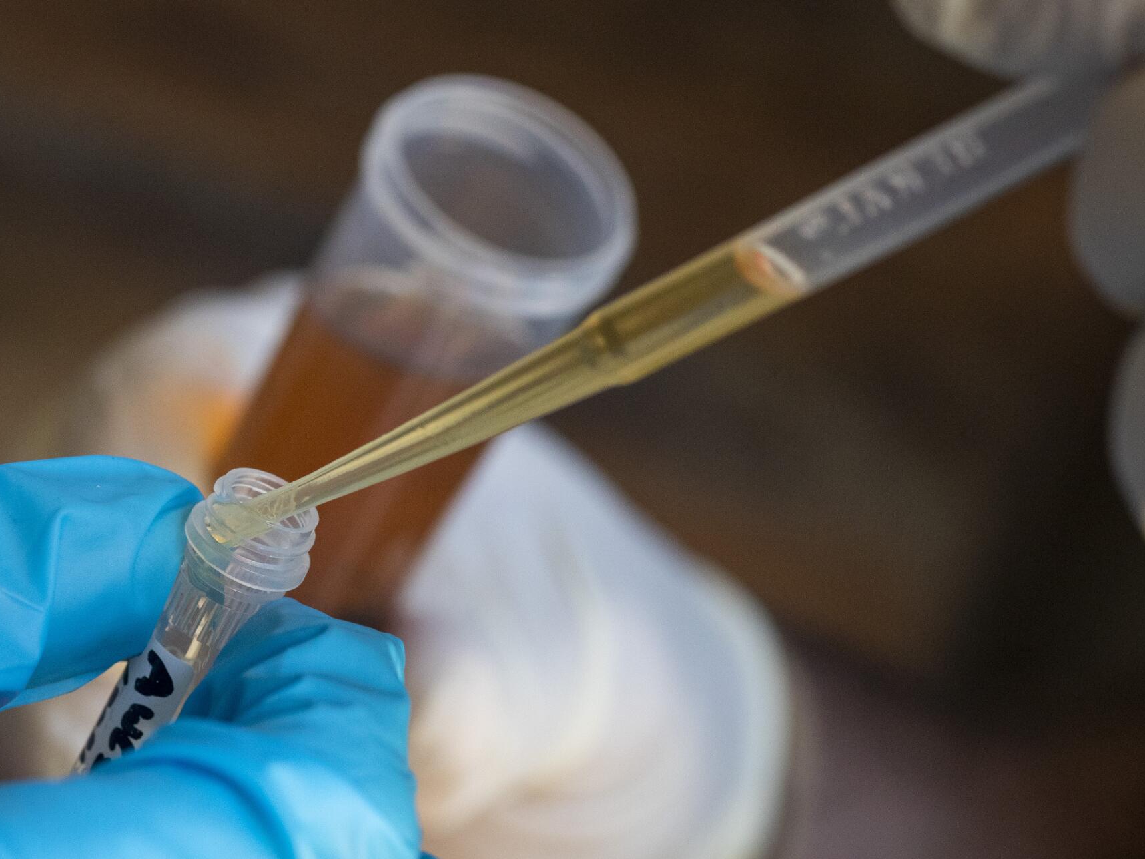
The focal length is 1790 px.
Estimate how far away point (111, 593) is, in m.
0.163
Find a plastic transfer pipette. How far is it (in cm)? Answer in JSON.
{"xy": [724, 287], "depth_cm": 14.8}
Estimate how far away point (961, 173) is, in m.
0.200
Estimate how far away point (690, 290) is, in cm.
14.8
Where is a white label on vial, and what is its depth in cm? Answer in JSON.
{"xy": [137, 703], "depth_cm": 15.7}
